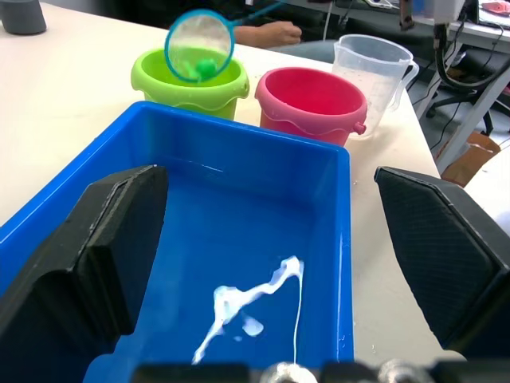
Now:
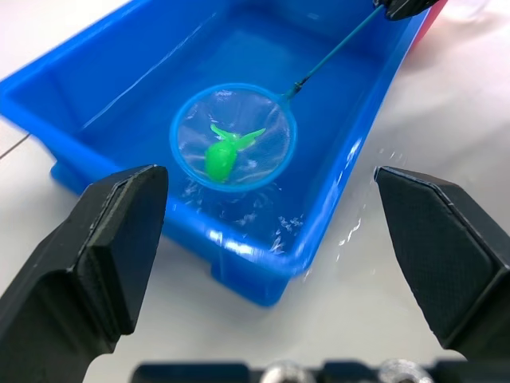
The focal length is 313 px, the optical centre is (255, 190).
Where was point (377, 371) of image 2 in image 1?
on the gripper
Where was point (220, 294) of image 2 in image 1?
out of view
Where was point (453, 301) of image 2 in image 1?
on the gripper
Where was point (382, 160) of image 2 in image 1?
hidden
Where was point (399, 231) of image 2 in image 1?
on the gripper
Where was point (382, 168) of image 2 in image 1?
on the gripper
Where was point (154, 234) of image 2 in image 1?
on the gripper
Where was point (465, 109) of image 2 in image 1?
hidden
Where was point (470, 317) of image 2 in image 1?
on the gripper
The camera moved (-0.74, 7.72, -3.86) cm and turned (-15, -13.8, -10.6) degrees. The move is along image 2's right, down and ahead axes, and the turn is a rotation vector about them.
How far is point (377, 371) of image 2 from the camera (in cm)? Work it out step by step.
In image 1: it moves with the camera, so can't triangulate
Depth by eye ≈ 5.0 cm
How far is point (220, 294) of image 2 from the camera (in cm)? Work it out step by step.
In image 1: out of view, so can't triangulate
Depth by eye ≈ 20.3 cm
